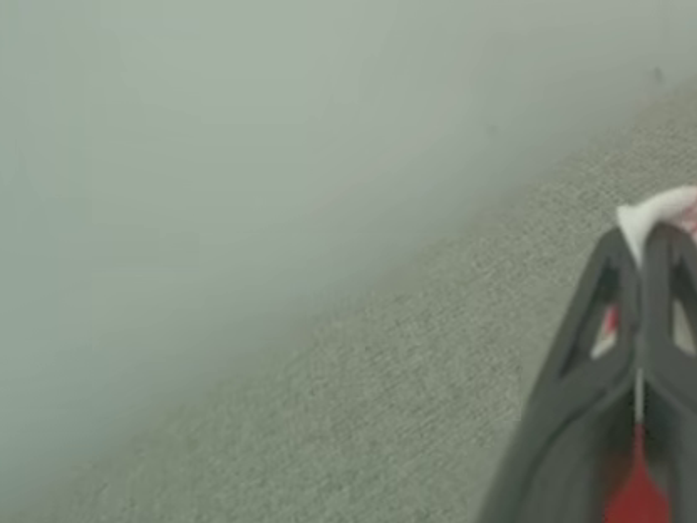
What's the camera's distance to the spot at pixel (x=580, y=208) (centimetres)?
~23.7 centimetres
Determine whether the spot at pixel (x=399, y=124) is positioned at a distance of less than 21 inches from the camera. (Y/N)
Y
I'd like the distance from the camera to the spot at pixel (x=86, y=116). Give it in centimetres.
~38.3 centimetres
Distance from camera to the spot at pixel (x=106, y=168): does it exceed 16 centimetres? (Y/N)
Y
